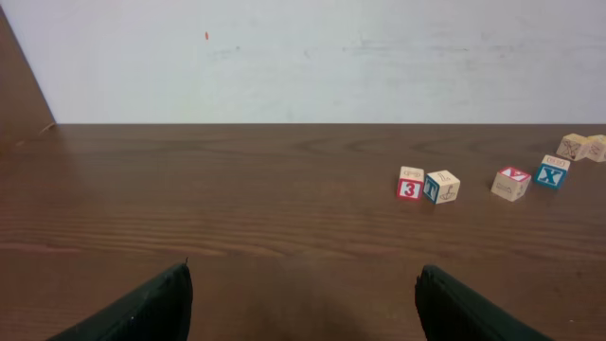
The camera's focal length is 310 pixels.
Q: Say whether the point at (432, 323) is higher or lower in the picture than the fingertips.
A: lower
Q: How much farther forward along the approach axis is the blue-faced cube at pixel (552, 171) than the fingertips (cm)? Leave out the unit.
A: 29
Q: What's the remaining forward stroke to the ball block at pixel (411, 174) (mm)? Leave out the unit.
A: 277
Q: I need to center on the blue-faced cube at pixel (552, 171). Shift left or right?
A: right
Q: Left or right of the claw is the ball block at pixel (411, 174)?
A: right
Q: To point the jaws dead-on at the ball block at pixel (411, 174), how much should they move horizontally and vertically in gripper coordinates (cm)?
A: right by 13, then down by 10
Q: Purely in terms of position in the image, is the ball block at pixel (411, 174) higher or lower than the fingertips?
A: higher
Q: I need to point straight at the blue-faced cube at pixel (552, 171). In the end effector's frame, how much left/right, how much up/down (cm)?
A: right by 33, then down by 11
